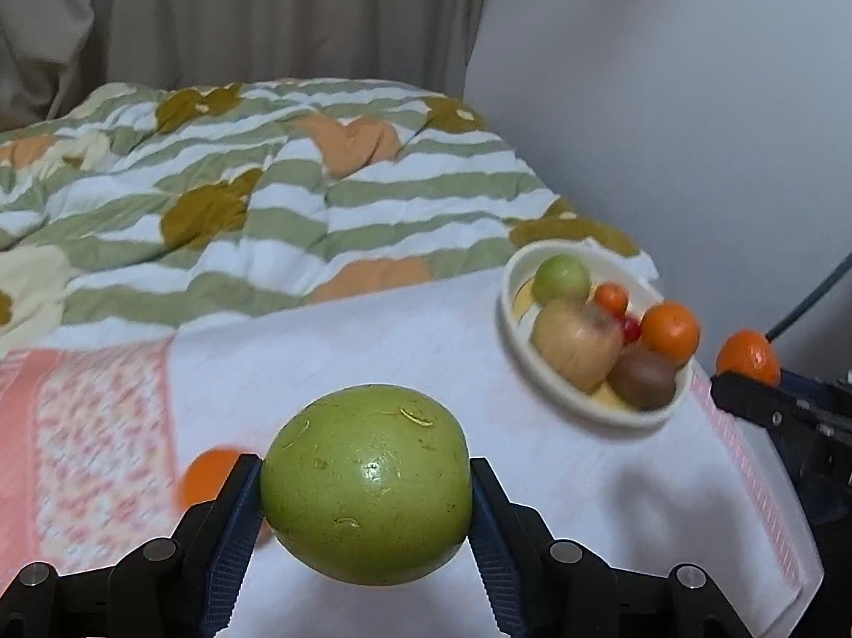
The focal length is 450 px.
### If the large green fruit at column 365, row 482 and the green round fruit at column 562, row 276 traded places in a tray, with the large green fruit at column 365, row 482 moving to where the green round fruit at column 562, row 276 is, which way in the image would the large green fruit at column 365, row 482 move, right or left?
right

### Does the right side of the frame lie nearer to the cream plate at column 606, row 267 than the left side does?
yes

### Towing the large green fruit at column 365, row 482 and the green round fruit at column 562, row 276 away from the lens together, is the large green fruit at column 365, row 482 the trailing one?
yes

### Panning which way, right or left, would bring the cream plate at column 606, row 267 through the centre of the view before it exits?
right

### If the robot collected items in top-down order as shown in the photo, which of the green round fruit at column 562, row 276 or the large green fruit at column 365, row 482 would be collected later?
the large green fruit

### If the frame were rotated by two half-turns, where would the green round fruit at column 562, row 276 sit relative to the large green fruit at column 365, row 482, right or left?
right

